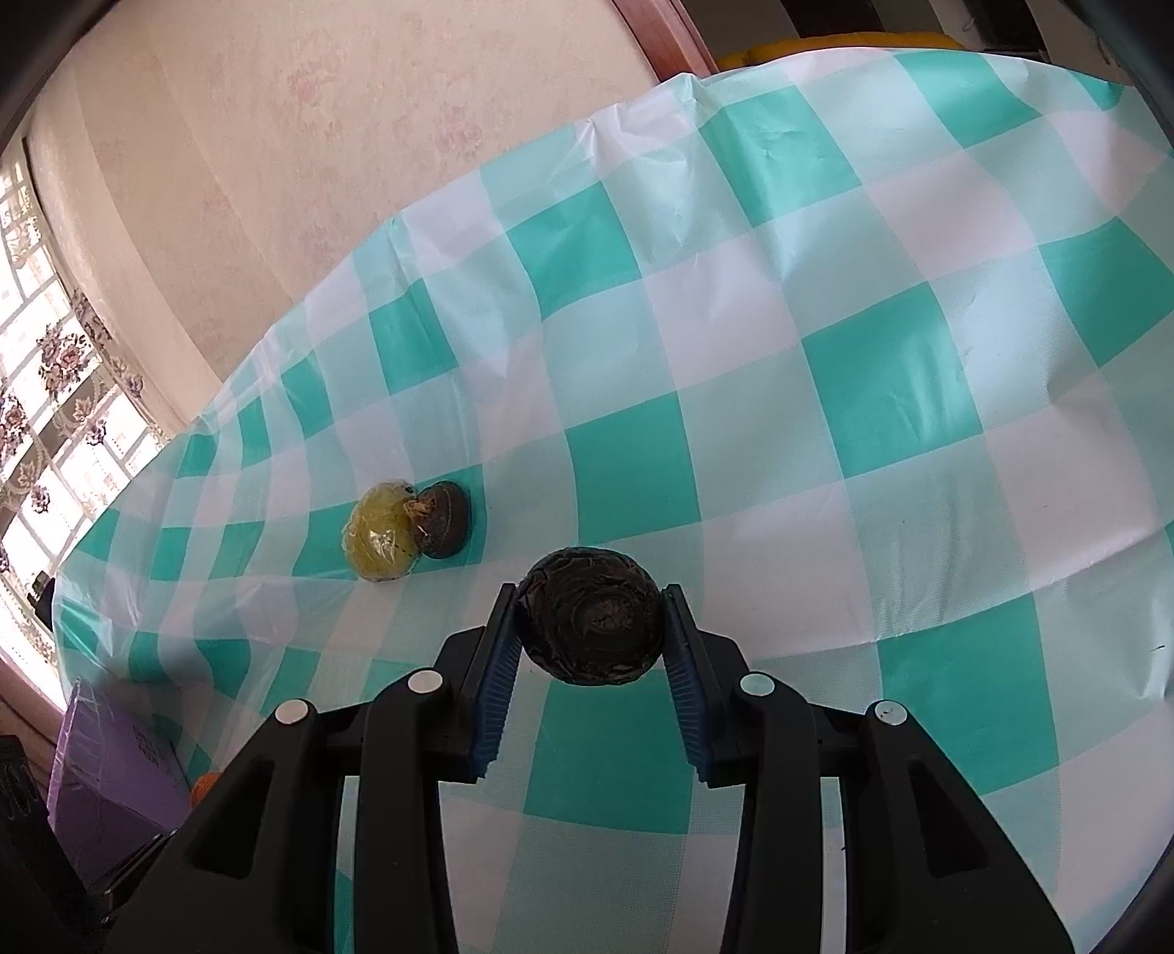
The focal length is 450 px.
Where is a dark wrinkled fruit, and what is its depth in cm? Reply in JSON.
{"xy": [591, 624], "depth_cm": 10.8}
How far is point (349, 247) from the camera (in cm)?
61.9
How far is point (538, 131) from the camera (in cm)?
44.3
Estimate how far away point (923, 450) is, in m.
0.122
